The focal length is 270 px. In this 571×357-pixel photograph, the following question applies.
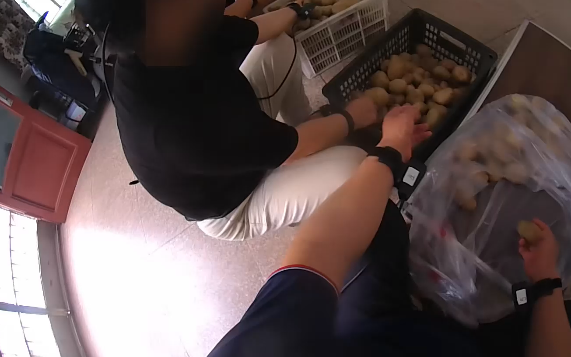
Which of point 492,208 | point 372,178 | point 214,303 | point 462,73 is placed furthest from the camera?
point 214,303

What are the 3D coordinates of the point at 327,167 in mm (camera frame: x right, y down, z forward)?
(90, -24, 568)

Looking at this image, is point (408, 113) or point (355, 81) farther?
point (355, 81)

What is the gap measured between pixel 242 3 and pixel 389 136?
27.65 inches

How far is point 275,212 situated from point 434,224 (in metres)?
0.369

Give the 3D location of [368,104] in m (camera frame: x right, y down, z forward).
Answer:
(0.220, -0.199, 0.682)

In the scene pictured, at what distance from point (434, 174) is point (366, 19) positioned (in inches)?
32.82

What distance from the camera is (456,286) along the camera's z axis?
44.0 cm

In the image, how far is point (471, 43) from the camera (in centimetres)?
65.5

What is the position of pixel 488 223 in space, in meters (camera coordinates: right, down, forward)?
(0.487, 0.118, 0.512)

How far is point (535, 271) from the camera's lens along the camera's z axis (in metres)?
0.334

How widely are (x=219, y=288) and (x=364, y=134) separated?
91.7 centimetres

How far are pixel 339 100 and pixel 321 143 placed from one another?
32.9cm

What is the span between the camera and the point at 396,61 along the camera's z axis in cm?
75.6

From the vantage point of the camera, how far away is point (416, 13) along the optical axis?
2.463 ft

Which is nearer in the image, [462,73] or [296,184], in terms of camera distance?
[296,184]

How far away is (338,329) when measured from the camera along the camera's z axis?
415 millimetres

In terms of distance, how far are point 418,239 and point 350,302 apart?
0.226 m

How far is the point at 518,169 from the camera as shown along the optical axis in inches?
18.82

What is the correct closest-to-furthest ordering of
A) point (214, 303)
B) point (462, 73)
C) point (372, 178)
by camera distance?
point (372, 178)
point (462, 73)
point (214, 303)

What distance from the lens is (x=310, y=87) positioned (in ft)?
3.888

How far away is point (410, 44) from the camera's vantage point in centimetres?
91.7

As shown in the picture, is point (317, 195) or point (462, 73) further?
point (462, 73)
